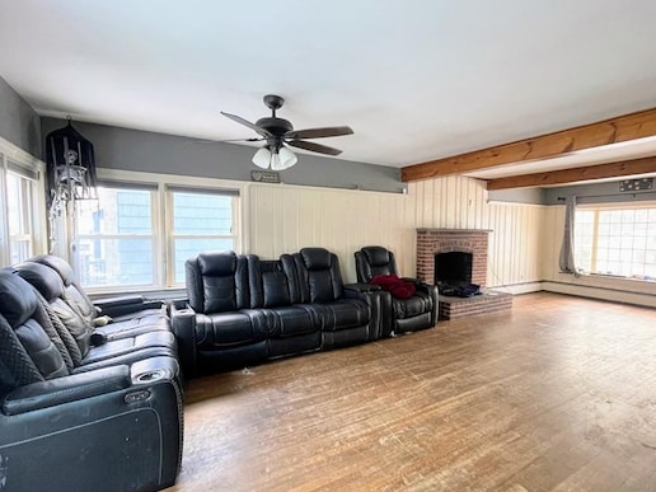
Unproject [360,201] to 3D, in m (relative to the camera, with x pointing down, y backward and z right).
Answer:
(-0.69, -5.32, 0.53)

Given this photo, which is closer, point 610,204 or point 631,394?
point 631,394

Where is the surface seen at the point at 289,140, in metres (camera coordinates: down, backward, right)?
(-0.92, -3.04, -0.32)

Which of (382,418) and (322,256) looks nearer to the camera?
(382,418)

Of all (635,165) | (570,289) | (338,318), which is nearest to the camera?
(338,318)

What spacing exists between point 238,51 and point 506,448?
2941 millimetres

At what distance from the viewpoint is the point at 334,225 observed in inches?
201

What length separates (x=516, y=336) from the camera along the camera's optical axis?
4246 mm

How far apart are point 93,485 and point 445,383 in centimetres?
250

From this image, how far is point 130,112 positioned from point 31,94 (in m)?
0.68

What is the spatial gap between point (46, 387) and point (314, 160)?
3963 millimetres

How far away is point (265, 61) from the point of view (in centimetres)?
223

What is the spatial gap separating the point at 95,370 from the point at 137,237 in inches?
94.9

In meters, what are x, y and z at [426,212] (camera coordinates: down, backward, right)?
(-0.58, -5.99, 1.78)

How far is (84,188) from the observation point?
365cm

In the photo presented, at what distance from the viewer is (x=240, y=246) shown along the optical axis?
457 centimetres

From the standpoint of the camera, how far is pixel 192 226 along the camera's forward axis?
4388mm

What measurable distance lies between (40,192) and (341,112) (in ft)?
9.80

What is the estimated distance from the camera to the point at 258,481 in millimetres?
1865

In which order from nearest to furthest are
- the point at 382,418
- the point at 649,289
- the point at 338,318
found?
the point at 382,418 → the point at 338,318 → the point at 649,289

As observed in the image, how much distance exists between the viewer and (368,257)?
517 centimetres

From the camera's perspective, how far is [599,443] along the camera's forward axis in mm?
2029
